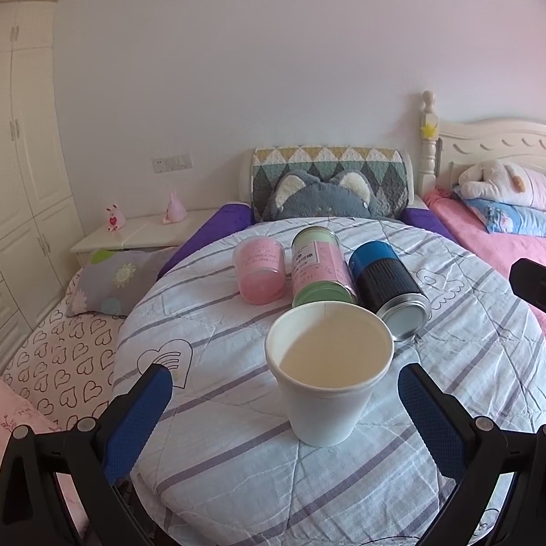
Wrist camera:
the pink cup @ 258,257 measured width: 5.8 centimetres
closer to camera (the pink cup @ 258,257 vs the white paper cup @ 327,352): The white paper cup
